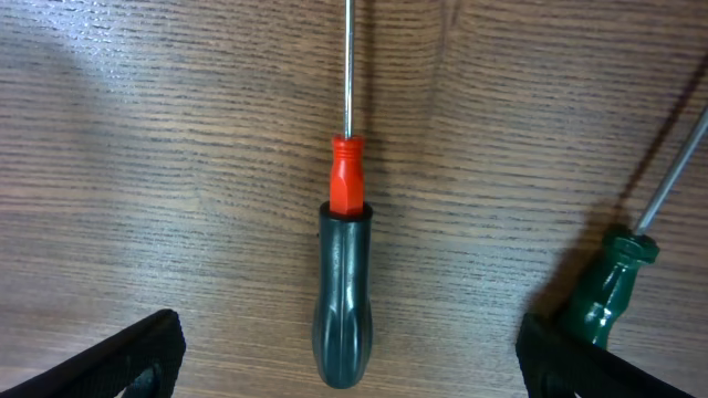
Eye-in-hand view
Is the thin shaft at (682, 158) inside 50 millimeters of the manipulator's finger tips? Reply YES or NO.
NO
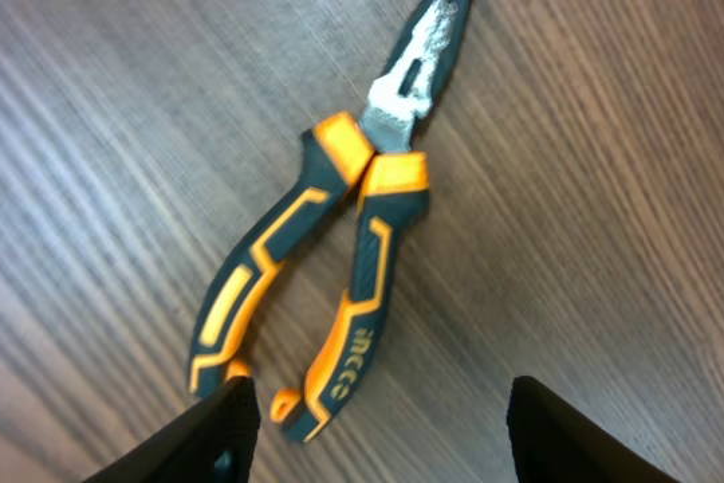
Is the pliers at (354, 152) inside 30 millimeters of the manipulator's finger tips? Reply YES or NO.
NO
